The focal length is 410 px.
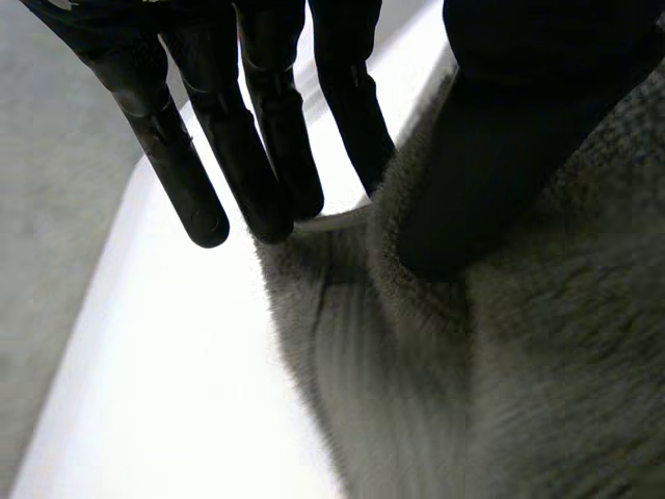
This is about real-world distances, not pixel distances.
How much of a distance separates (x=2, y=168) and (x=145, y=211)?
25.0cm

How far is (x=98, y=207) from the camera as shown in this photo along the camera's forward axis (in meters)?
0.719

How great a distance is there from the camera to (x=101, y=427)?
1.222 feet

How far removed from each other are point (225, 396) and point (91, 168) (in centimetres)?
66.3

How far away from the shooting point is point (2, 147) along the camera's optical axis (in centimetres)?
64.2

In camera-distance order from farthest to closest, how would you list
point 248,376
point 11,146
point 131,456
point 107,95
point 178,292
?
point 107,95, point 11,146, point 178,292, point 131,456, point 248,376

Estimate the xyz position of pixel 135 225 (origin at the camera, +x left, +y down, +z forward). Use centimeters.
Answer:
(29.5, -4.2, 60.6)

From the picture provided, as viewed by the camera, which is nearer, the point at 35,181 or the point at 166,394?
the point at 166,394

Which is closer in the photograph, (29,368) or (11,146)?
(29,368)

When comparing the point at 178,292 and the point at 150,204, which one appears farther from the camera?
the point at 150,204

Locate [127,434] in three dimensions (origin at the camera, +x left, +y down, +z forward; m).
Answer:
(0.168, 0.148, 0.330)

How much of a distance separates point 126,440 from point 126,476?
0.109 feet

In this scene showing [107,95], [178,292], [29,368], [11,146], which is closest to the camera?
[178,292]

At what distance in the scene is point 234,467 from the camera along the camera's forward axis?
22.3cm

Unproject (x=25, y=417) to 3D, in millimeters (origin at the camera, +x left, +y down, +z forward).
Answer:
(390, 208, 512)

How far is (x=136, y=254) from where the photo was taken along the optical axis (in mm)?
535

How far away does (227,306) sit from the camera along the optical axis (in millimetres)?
306

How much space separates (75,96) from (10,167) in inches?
9.00

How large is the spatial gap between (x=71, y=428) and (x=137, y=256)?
20.8 cm

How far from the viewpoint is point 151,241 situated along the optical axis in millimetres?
512

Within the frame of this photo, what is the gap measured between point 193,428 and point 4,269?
1.598 ft

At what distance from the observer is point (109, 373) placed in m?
0.418

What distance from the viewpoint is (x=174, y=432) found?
0.279 meters
